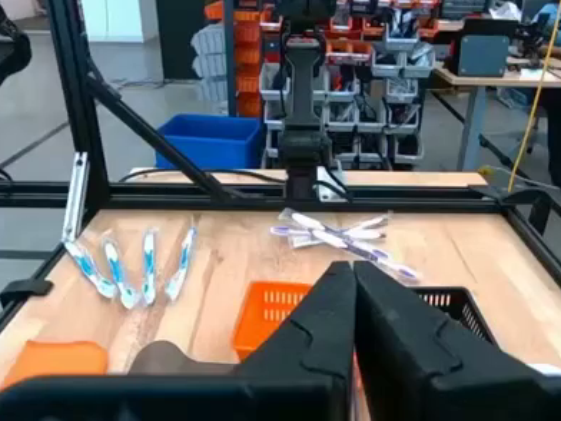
**Question:** Find the distance between the surface at (249,6) and the camera. (Unit: feet)
**Answer:** 8.0

**Question:** Is it the surface at (199,57) or the surface at (139,229) that's farther from the camera?
**Answer:** surface at (199,57)

**Question:** what is distance of the surface at (98,274) to the camera
(Unit: feet)
**Answer:** 2.1

**Question:** Judge whether the surface at (256,142) lies more than 3.8 feet away from the camera.
**Answer:** yes

**Question:** Which object lies further away from the lens, the surface at (25,149) or the surface at (557,178)?
**Answer:** surface at (25,149)

**Question:** Checking: how far is the surface at (256,142) from the surface at (98,274), in feet?
**Answer:** 6.0

